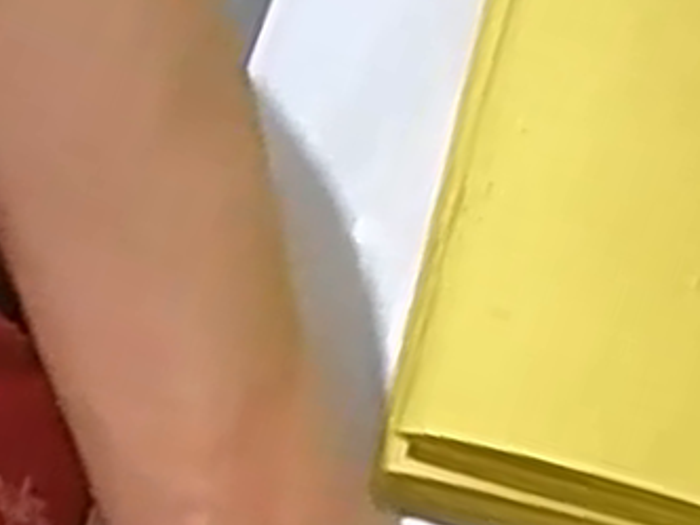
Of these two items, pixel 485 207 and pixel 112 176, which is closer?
pixel 112 176

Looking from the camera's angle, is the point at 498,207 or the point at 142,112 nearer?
the point at 142,112

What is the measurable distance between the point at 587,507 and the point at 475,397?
0.039 meters

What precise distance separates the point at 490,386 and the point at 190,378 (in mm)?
101

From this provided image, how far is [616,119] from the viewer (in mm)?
426

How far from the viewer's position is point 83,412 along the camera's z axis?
0.320 metres

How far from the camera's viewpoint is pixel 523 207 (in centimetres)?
41.7

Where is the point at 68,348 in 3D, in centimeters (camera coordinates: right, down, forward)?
(-5.2, 1.6, 32.0)

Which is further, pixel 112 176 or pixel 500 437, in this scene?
pixel 500 437

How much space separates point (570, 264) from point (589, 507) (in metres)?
0.059

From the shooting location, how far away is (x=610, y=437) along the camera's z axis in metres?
0.392

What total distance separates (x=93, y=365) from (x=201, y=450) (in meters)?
0.025

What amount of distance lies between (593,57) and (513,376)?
87 mm

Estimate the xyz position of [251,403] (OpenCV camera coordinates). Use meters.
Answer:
(-0.019, 0.027, 0.325)

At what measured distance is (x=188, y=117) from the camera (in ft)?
1.081

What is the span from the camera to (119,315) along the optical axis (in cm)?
31.8

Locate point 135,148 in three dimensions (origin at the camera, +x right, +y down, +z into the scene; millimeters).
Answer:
(-41, -22, 323)

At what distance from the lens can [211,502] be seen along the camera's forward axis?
31.8 cm

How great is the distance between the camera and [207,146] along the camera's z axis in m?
0.330

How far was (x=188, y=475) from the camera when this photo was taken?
0.318 metres
